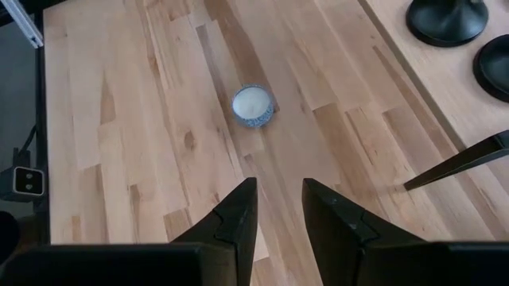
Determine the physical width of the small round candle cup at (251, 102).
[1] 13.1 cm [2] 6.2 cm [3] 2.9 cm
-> 2
